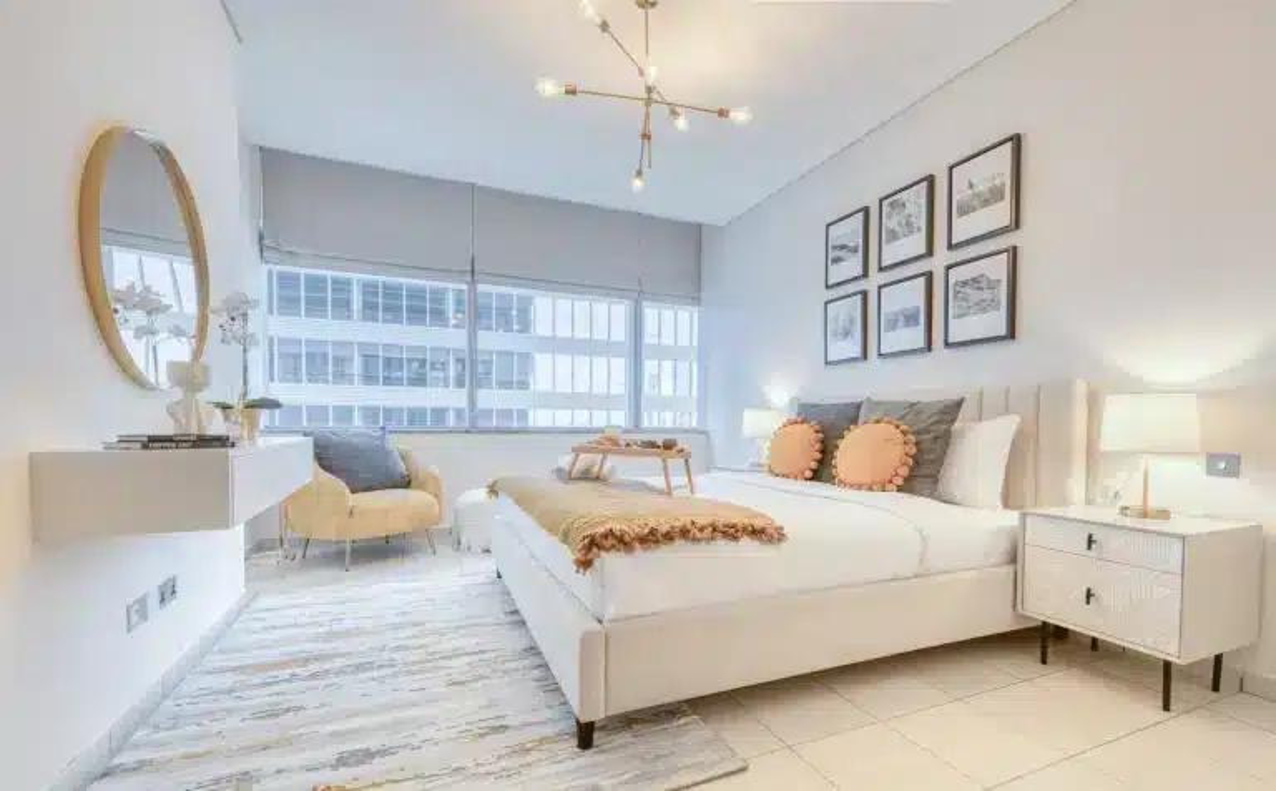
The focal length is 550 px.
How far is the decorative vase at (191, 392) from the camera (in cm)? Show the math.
Edge pixels: (188, 360), (188, 434)
Actual size ≈ 23.9 cm
Size in pixels = 434 - 360 = 74 px
Distance = focal length × actual size / size in pixels = 550 × 23.9 / 74 = 177.6 cm
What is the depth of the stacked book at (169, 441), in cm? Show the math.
Edge pixels: (104, 443), (234, 440)
Actual size ≈ 37.0 cm
Size in pixels = √((234 - 104)² + (443 - 440)²) = 130 px
Distance = focal length × actual size / size in pixels = 550 × 37.0 / 130 = 156.5 cm
